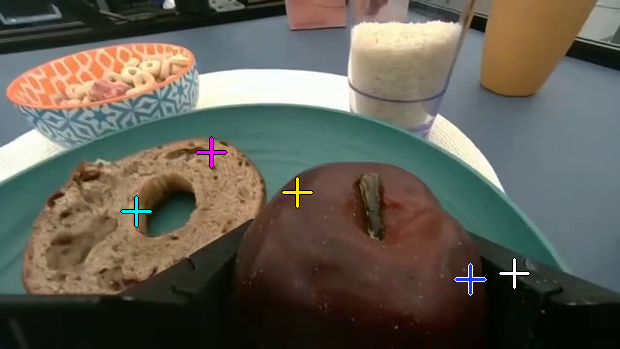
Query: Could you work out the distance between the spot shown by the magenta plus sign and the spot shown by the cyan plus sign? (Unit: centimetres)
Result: 5.0
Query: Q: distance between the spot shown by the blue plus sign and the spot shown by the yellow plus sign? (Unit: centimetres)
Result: 4.3
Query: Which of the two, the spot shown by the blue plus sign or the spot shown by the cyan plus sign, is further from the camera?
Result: spot shown by the cyan plus sign
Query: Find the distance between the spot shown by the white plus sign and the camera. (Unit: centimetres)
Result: 6.4
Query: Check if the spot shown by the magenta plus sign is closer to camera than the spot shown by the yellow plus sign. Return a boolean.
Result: false
